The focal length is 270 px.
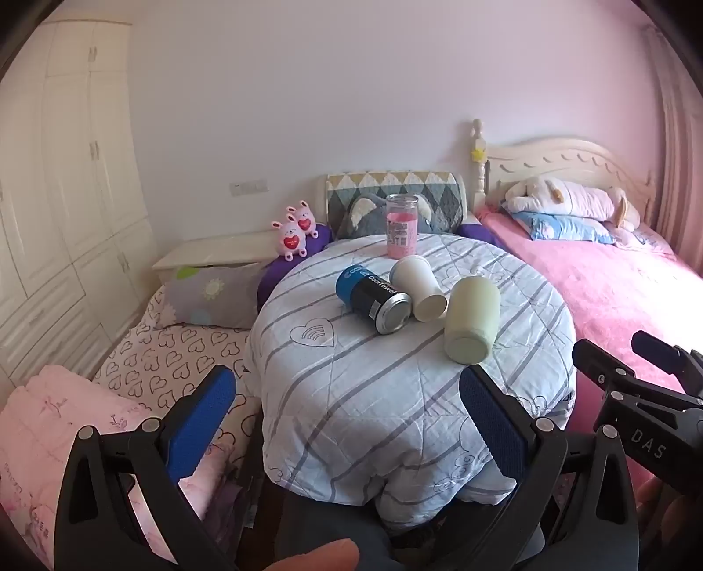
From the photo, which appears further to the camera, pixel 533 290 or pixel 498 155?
pixel 498 155

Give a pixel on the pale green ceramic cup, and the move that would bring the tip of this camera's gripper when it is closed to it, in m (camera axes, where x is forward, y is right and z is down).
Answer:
(472, 323), offset (0.167, 0.152, 0.007)

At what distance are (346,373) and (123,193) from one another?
2.067m

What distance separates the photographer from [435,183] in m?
1.237

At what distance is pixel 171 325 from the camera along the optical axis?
1.169 m

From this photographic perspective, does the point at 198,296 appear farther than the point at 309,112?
No

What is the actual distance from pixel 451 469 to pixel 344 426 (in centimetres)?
13.7

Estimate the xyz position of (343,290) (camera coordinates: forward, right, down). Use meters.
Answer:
(0.423, -0.004, 0.002)

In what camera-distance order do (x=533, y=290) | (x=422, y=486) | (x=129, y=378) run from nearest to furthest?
(x=422, y=486), (x=533, y=290), (x=129, y=378)

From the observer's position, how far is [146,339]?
3.553 feet

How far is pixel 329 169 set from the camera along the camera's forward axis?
1416mm

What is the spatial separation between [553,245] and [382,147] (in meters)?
1.002

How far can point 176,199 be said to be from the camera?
1.597 meters

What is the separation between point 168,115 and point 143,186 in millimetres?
601

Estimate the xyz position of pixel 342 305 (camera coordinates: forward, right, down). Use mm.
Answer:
(455, -5, 28)

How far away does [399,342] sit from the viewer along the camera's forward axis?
0.367 meters

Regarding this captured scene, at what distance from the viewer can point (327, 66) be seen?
109.5 centimetres

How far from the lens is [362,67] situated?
3.558 ft
